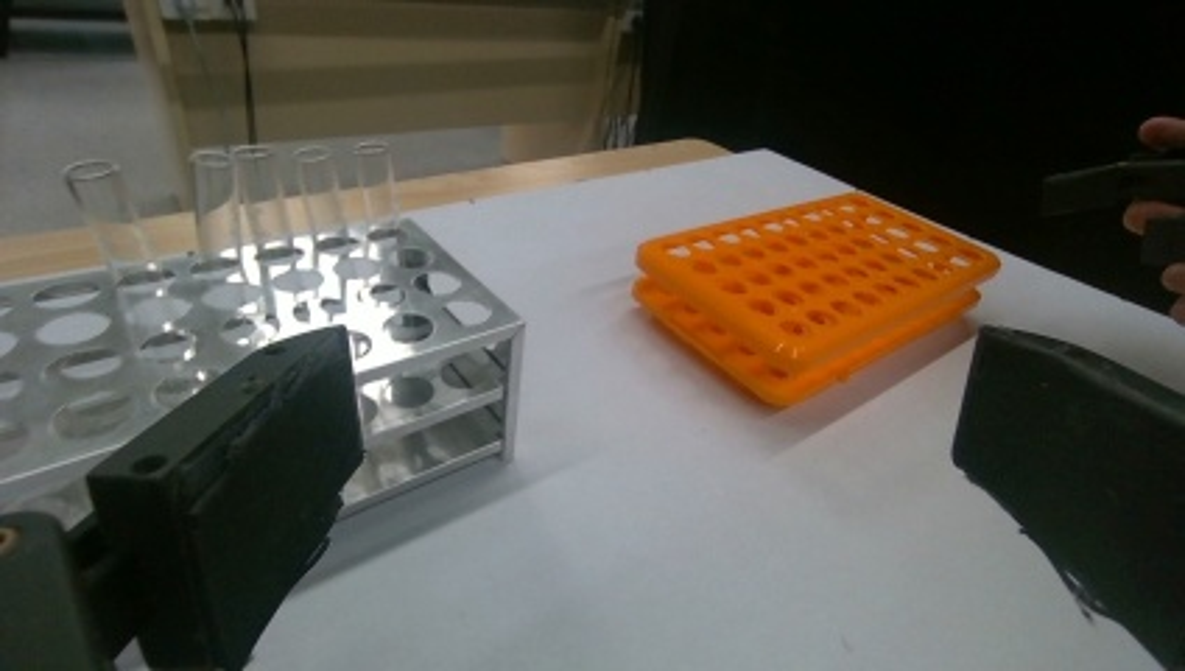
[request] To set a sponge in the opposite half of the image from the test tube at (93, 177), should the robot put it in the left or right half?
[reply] right
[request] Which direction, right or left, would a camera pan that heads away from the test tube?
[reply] right
